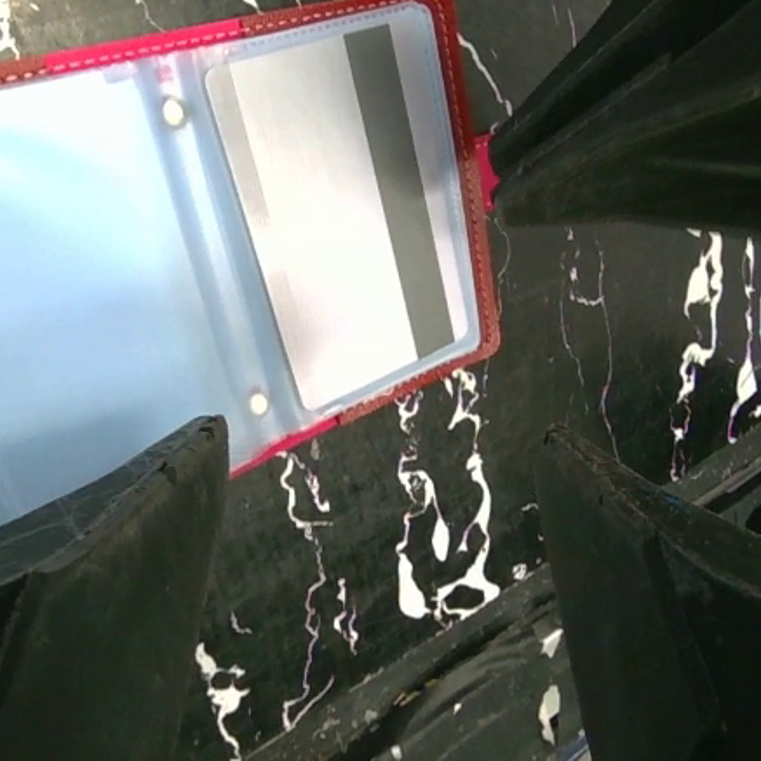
Question: in camera coordinates (x right, y down, z forward), what is the position of the thin credit card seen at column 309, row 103? use centimetres.
Answer: (-1.9, -5.8, 17.6)

